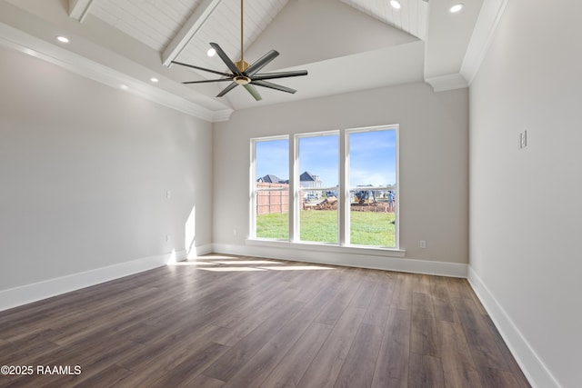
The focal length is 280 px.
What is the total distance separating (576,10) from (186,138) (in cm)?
514

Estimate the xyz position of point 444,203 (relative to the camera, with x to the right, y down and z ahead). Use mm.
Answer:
(2251, 134, 4086)

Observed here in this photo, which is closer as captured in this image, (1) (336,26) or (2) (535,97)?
(2) (535,97)

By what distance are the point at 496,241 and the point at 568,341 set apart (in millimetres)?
1407

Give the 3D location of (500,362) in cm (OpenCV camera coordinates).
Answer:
(150, 120, 199)

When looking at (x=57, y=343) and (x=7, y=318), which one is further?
(x=7, y=318)

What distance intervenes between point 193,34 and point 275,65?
119cm

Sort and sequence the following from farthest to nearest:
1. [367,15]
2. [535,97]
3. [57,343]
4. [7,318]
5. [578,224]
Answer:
[367,15], [7,318], [57,343], [535,97], [578,224]

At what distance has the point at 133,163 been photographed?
425 centimetres

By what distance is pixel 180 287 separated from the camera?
143 inches

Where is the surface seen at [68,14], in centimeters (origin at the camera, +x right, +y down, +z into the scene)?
(-228, -185, 285)

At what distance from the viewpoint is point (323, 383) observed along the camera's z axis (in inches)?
69.1

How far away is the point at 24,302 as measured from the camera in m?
3.01

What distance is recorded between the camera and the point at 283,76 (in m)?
2.86

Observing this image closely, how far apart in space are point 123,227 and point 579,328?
473cm

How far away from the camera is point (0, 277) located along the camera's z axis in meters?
2.86

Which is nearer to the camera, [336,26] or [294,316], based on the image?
[294,316]

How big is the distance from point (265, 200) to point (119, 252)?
2589 mm

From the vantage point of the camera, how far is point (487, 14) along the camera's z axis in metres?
2.60

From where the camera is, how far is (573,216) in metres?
1.39

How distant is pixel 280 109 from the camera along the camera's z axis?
5.26 metres

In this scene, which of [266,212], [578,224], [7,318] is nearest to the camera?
[578,224]

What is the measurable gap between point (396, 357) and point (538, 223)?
1.32 m
